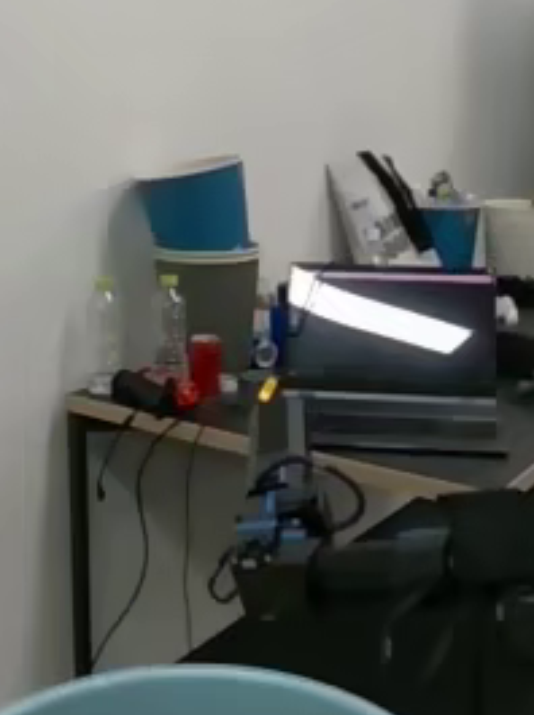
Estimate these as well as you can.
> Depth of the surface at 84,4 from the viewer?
Depth: 5.7 ft.
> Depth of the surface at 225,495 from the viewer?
Depth: 7.0 ft.
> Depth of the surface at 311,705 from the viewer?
Depth: 1.2 ft.
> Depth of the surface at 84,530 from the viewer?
Depth: 6.3 ft.
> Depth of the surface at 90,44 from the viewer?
Depth: 5.8 ft.
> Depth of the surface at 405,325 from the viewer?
Depth: 6.0 ft.
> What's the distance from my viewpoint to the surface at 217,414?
Somewhere near 5.8 ft.
